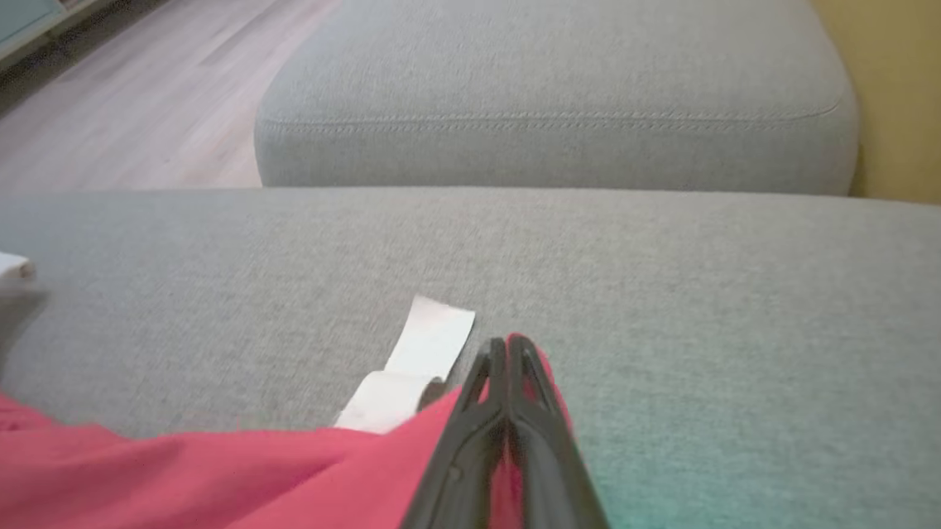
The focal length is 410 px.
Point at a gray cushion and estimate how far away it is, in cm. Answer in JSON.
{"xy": [646, 88], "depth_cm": 30.5}
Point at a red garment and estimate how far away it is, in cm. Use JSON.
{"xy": [98, 501], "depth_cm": 11.7}
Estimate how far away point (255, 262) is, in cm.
19.7
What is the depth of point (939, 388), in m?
0.127
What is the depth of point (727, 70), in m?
0.302
